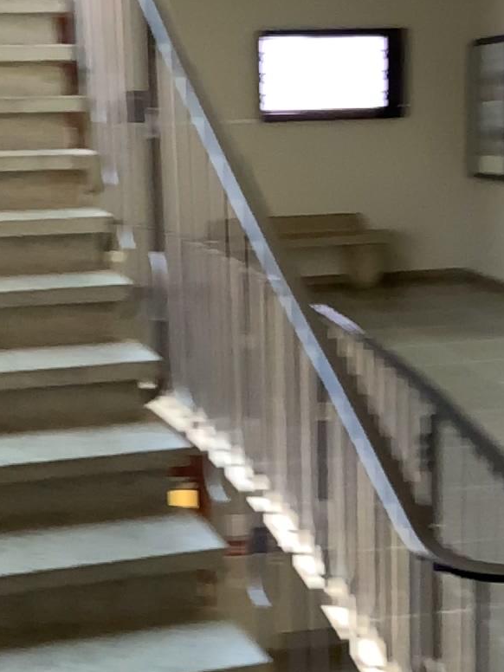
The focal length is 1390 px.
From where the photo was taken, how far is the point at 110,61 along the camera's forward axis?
3.96 m

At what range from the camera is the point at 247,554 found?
305 cm

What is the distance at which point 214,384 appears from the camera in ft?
10.6

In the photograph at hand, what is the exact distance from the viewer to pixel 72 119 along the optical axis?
4.31 metres

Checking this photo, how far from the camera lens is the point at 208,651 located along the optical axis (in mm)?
2827

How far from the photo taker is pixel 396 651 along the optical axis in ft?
7.26

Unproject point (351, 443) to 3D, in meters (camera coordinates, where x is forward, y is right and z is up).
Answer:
(2.45, 0.18, -0.19)

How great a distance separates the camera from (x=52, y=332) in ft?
12.0

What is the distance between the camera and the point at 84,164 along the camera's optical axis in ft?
13.4

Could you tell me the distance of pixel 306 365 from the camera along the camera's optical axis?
2.59 metres
